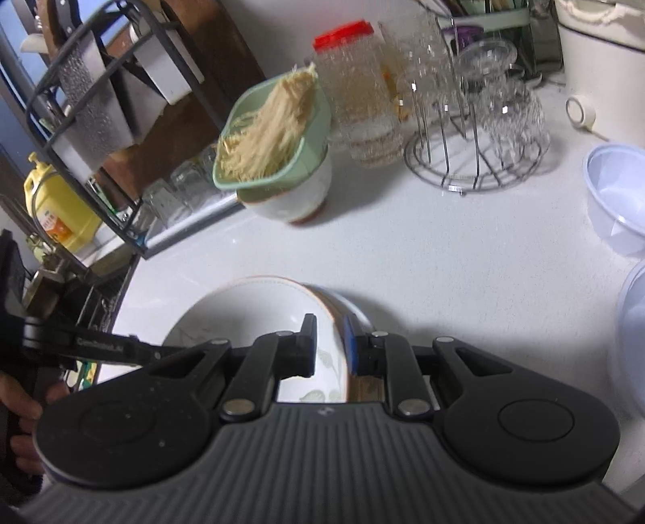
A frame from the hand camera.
1. Judge whether the spot at (x=134, y=44) lies more than 0.6 m away from the camera. Reply YES or NO.
NO
2. Judge whether the spot at (x=243, y=71) lies more than 0.8 m away from the camera. Reply YES or NO.
NO
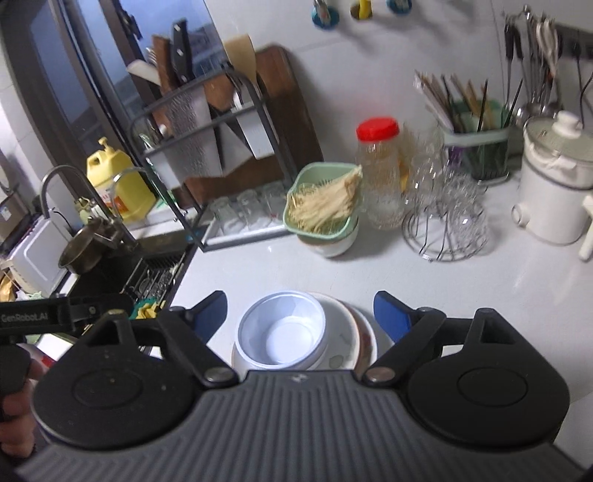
3. Judge whether the spot at (x=416, y=240) lies more than 0.9 m away from the camera. Reply YES or NO.
NO
4. Judge whether the spot at (x=514, y=168) lies more than 0.8 m away from the camera. Reply YES or NO.
NO
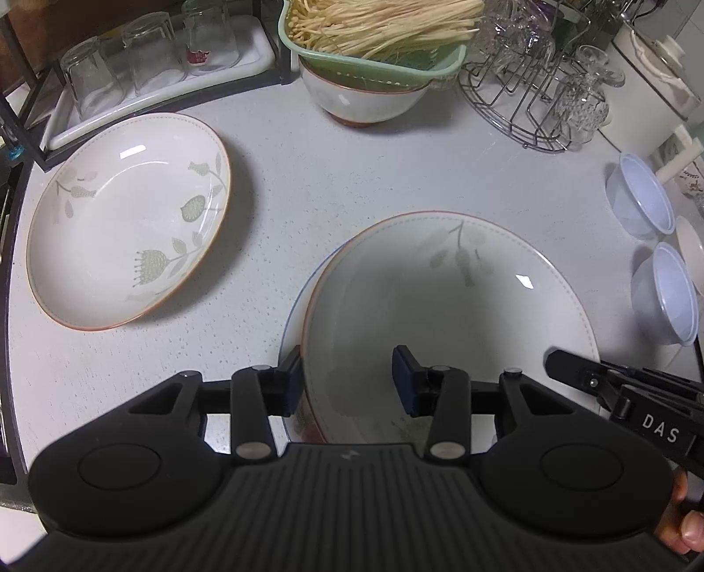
5. Judge whether the spot at (x=208, y=58) lies more than 0.2 m away from the camera. Reply YES or NO.
YES
6. Judge whether the spot at (x=476, y=50) lies more than 0.46 m away from the camera. Reply YES or NO.
NO
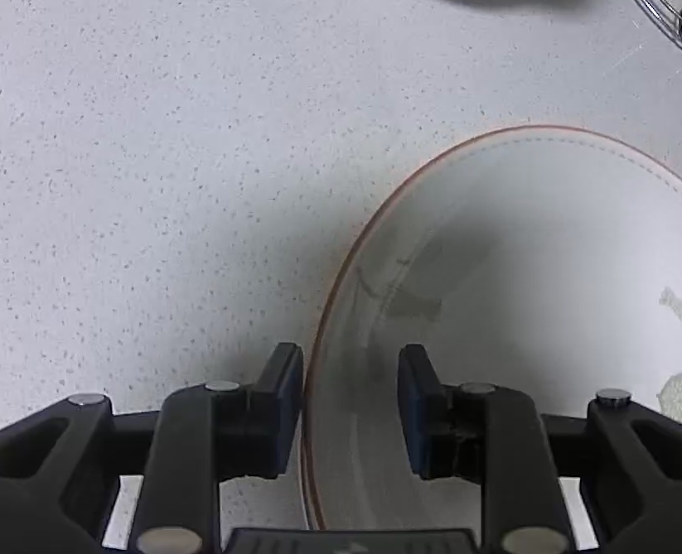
7. Judge whether the spot at (x=503, y=541) lies more than 0.1 m away from the camera. Reply YES or NO.
NO
8. Judge whether the spot at (x=150, y=227) lies more than 0.09 m away from the camera. Reply YES or NO.
YES
